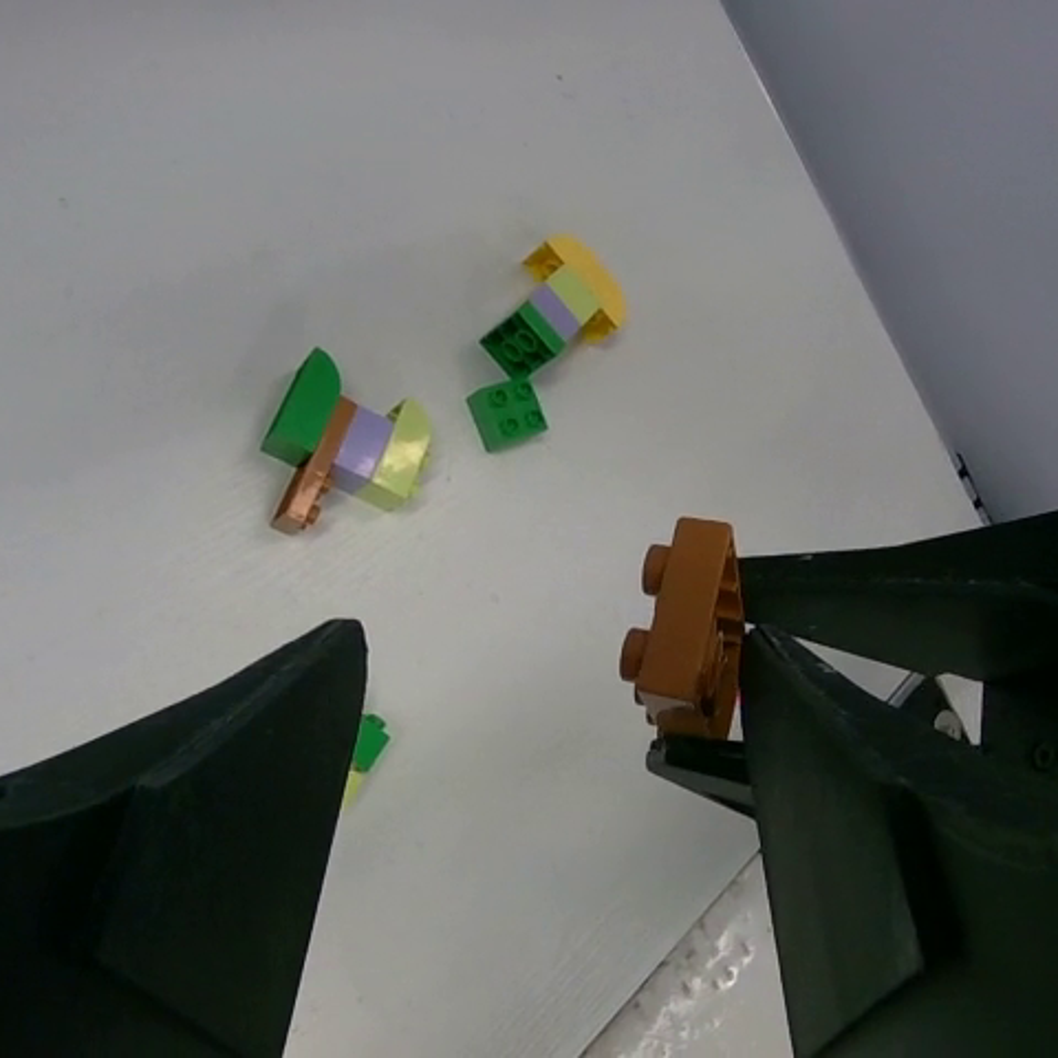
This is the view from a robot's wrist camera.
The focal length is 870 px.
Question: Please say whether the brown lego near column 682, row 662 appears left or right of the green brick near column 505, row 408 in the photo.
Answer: right

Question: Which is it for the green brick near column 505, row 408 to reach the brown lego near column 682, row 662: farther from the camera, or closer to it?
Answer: closer

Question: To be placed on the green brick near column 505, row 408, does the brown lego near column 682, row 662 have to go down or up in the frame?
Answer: up

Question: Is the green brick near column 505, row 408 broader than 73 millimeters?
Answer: No.

